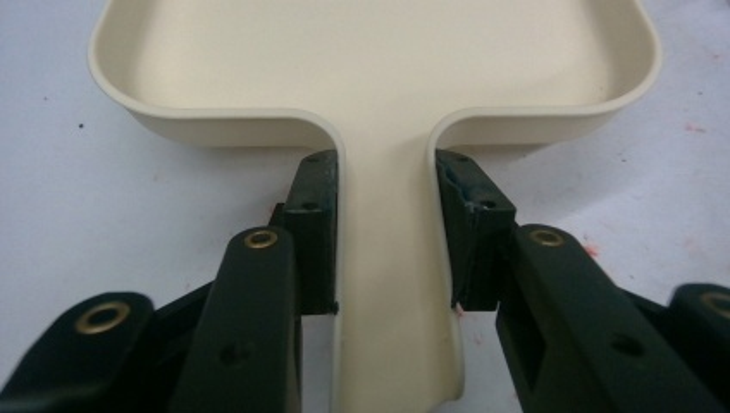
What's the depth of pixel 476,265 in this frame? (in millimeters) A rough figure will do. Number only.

77

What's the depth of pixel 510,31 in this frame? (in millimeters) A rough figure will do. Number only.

129

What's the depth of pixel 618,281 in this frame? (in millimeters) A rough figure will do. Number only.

122

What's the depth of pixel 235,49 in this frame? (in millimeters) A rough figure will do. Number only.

126

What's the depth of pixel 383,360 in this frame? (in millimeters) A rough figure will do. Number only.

93

